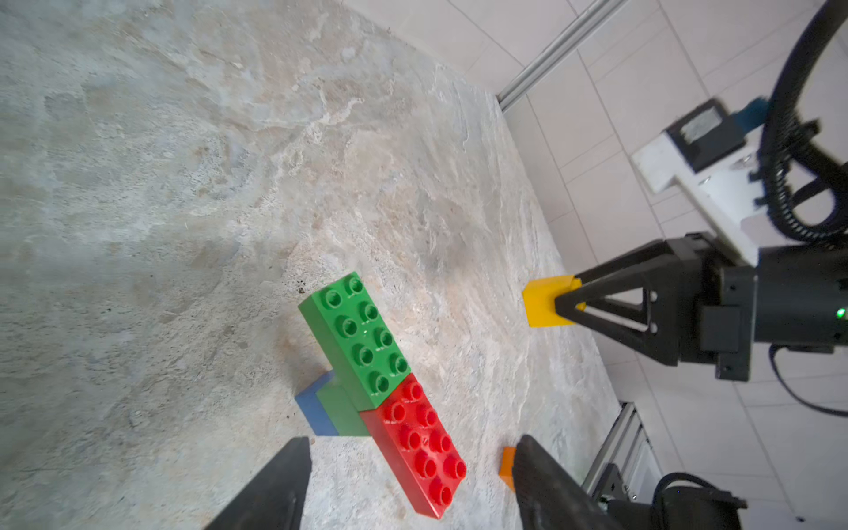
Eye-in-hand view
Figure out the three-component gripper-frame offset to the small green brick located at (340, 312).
3.6 centimetres left, 0.7 centimetres up, 6.3 centimetres forward.

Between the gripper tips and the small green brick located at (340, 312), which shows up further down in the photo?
The gripper tips.

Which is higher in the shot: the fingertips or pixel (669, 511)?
The fingertips.

